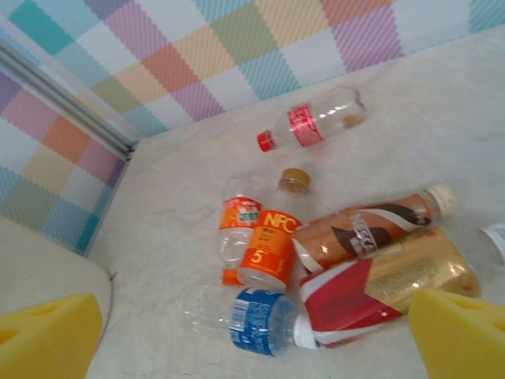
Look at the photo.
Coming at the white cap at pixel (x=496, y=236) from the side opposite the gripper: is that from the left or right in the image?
right
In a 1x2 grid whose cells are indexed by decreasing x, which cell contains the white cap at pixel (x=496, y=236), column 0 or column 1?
column 0
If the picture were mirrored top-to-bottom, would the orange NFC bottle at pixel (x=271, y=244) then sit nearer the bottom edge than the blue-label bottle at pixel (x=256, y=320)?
yes
